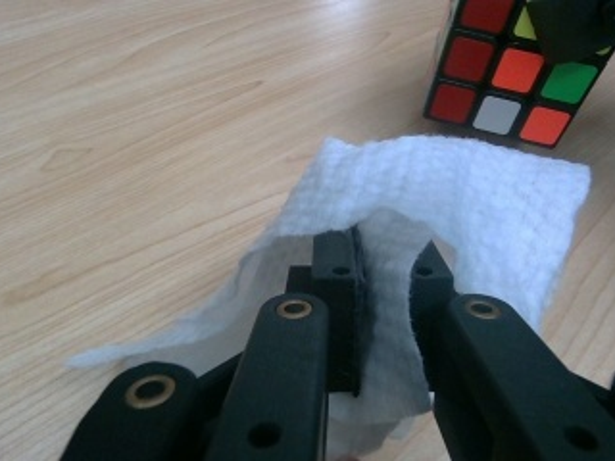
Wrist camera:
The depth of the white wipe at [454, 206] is 0.085 meters.
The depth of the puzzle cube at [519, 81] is 0.152 meters.
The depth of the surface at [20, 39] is 0.239 meters.
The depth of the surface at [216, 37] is 0.251 meters.
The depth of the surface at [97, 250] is 0.157 meters.
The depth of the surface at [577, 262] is 0.163 meters.
